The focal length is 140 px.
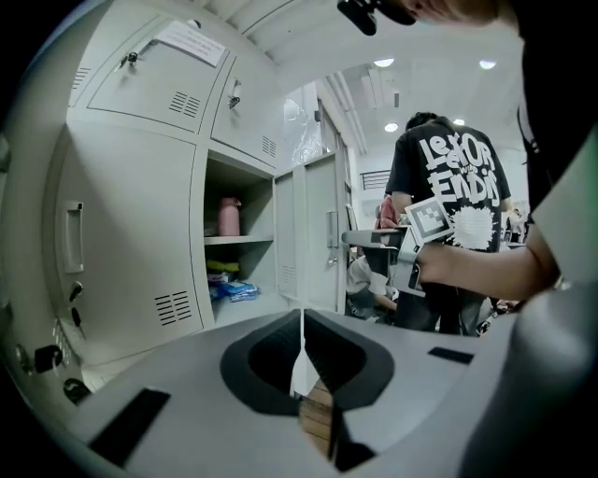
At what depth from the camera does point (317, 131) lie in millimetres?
886

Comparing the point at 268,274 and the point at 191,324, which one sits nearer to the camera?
the point at 191,324

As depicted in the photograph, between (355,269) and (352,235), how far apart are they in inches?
49.30

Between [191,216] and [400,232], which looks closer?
[400,232]

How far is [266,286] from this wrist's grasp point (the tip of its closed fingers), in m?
0.520

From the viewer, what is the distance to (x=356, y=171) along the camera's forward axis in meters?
5.036

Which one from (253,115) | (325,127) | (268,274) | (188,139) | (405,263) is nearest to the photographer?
(405,263)

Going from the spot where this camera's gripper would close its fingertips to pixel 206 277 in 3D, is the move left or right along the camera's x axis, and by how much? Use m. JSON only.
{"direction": "left", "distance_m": 0.216}

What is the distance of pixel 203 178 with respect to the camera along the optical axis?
26.6 cm

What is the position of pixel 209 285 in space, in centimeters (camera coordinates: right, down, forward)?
(-32.5, 16.5, 45.0)

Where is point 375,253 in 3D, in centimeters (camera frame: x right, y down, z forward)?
(15.6, 2.8, 27.1)

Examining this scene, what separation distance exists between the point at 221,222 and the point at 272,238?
19.0 centimetres

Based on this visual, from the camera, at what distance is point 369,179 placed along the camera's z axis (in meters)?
5.124

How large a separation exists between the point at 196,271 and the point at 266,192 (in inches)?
15.57

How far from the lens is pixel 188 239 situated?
0.246 m

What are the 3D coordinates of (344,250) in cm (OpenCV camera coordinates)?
(10.2, 2.5, 31.3)

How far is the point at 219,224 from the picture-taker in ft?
1.470

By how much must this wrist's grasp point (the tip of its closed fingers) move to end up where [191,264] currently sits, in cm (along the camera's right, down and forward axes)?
(-23.3, -0.2, 14.0)

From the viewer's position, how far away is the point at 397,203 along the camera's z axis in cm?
42.9

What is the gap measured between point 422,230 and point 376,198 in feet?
19.205

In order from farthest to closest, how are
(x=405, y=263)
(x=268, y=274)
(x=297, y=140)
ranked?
(x=297, y=140)
(x=268, y=274)
(x=405, y=263)

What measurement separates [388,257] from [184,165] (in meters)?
0.455

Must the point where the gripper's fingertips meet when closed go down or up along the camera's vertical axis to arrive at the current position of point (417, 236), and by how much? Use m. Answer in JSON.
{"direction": "up", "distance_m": 0.058}

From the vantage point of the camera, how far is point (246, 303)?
0.409 m

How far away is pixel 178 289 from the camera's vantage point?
0.224 meters

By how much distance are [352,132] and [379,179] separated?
6.834 feet

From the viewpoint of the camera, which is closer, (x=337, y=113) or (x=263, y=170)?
(x=263, y=170)
